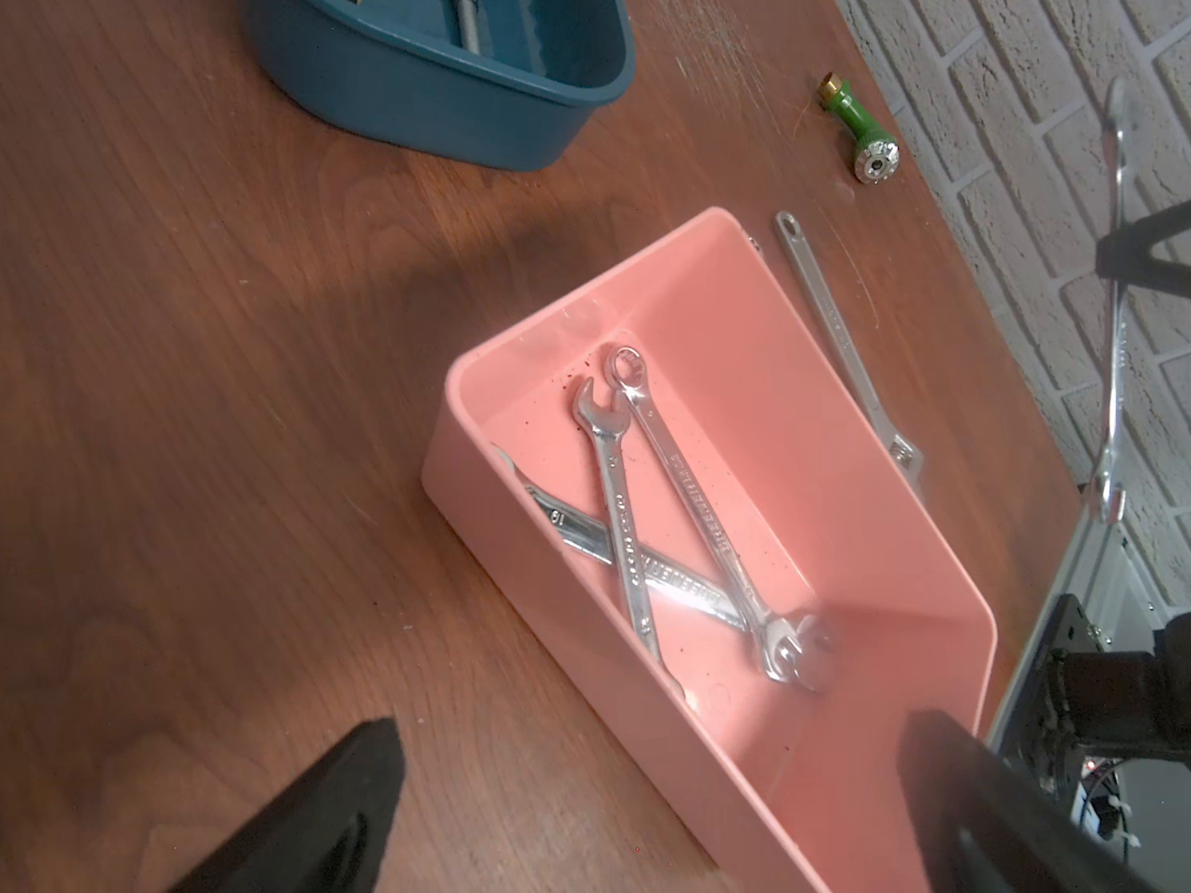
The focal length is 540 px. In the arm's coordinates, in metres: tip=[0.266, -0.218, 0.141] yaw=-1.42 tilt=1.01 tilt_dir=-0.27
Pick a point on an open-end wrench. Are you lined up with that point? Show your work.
Open-end wrench: at (809, 279)
Spot straight below the gripper: (464, 697)
Error right in the image ~ 0.211 m
Error up in the image ~ 0.256 m
Image right, in the arm's axes = (cos(yaw), sin(yaw)) = (cos(-1.42), sin(-1.42)) = (0.150, -0.989)
Image up, in the arm's axes = (-sin(yaw), cos(yaw)) = (0.989, 0.150)
Move = error right * image right + error up * image up = 0.211 * (0.150, -0.989) + 0.256 * (0.989, 0.150) = (0.285, -0.170) m
Goal = tip + move = (0.266, -0.218) + (0.285, -0.170) = (0.551, -0.388) m
Length of the move = sqrt(0.285**2 + (-0.170)**2) = 0.332 m
Lined up (within 0.02 m)? 0.332 >= 0.02, so no
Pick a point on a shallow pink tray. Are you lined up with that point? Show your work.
Shallow pink tray: at (772, 764)
Spot straight below the gripper: (464, 697)
Error right in the image ~ 0.150 m
Error up in the image ~ -0.031 m
Image right, in the arm's axes = (cos(yaw), sin(yaw)) = (cos(-1.42), sin(-1.42)) = (0.150, -0.989)
Image up, in the arm's axes = (-sin(yaw), cos(yaw)) = (0.989, 0.150)
Move = error right * image right + error up * image up = 0.150 * (0.150, -0.989) + (-0.031) * (0.989, 0.150) = (-0.008, -0.153) m
Goal = tip + move = (0.266, -0.218) + (-0.008, -0.153) = (0.258, -0.371) m
Length of the move = sqrt((-0.008)**2 + (-0.153)**2) = 0.153 m
Lined up (within 0.02 m)? 0.153 >= 0.02, so no
